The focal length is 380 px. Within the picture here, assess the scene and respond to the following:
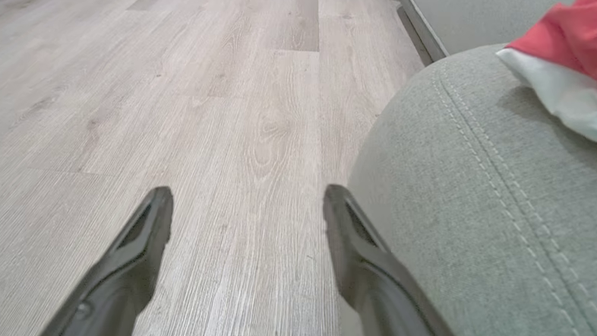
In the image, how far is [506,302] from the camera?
0.526 feet

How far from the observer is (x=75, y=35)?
113.8cm

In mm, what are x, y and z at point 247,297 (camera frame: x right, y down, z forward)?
(-67, 170, 512)

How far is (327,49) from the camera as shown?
1.141 meters

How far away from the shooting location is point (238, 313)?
0.494 m

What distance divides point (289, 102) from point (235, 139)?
193 mm

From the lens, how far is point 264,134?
2.602 ft

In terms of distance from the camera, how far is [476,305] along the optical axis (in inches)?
6.59

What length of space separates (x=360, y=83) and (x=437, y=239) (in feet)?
2.711

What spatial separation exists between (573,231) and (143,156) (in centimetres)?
67.9

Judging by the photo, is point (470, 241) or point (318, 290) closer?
point (470, 241)

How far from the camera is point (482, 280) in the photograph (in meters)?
0.172

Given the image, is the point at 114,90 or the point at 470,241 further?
the point at 114,90

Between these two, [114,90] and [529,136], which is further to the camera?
[114,90]

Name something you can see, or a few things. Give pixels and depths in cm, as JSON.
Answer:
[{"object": "seat", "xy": [481, 206], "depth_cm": 19.5}, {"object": "floor", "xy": [64, 91], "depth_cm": 86.8}]

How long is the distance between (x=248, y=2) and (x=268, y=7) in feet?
0.327

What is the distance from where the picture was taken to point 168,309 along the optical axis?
1.594 feet

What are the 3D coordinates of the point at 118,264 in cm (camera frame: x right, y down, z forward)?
(-4.2, 2.3, 8.7)
